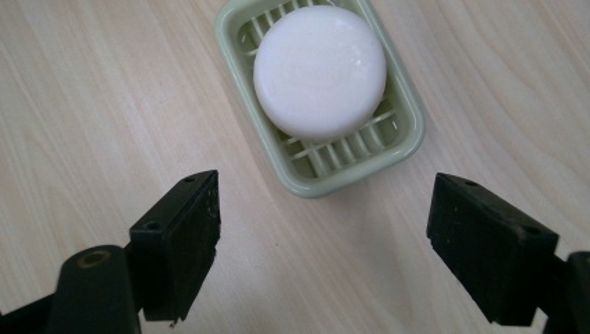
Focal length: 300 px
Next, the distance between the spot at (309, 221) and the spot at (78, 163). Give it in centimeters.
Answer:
16.3 centimeters
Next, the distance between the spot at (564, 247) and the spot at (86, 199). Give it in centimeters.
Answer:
30.6 centimeters
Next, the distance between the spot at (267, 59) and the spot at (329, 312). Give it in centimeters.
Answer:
15.4 centimeters
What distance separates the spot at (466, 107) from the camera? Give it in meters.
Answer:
0.188 meters
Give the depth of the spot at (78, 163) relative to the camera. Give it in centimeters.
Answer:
20.6 centimeters
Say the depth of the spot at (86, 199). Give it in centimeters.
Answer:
20.5 centimeters
